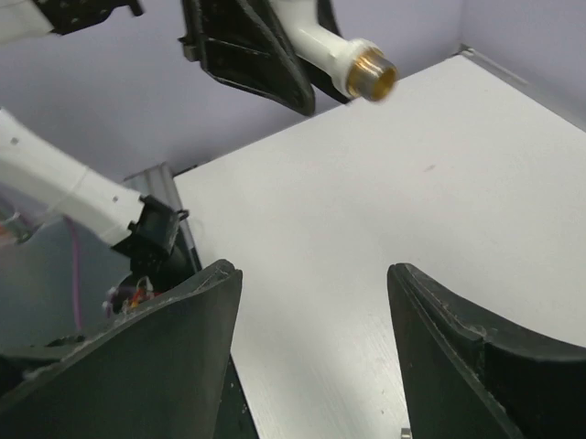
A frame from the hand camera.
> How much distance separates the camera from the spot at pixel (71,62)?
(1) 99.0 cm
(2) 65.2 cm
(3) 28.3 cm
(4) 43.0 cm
(2)
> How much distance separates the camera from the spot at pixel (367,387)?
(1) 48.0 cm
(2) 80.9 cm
(1)
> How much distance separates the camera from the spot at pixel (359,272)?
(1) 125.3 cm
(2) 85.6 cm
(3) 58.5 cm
(3)
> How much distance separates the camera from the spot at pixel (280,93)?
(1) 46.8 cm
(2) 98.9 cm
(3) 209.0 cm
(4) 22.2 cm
(4)
